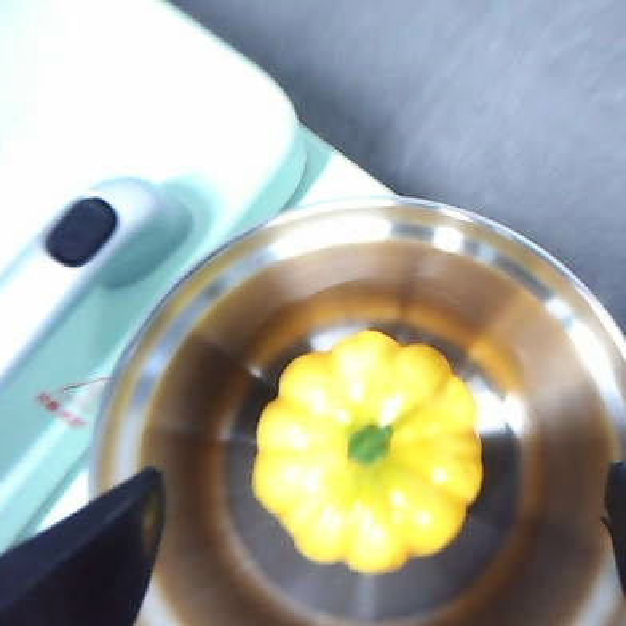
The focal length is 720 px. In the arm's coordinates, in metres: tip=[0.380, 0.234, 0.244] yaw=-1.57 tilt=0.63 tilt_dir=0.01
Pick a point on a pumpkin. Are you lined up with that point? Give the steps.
Pumpkin: pixel (369, 451)
Going straight down, the gripper lands at: (385, 498)
Offset right in the image ≈ -0.005 m
Offset up in the image ≈ 0.014 m
Image right, in the arm's axes = (cos(yaw), sin(yaw)) = (cos(-1.57), sin(-1.57)) = (0.001, -1.000)
Image up, in the arm's axes = (-sin(yaw), cos(yaw)) = (1.000, 0.001)
Move = offset right * image right + offset up * image up = -0.005 * (0.001, -1.000) + 0.014 * (1.000, 0.001) = (0.014, 0.005) m
New position = tip + move = (0.380, 0.234) + (0.014, 0.005) = (0.394, 0.239) m
Length of the move = sqrt(0.014^2 + 0.005^2) = 0.015 m
Lined up (within 0.02 m)? 0.015 < 0.02, so yes
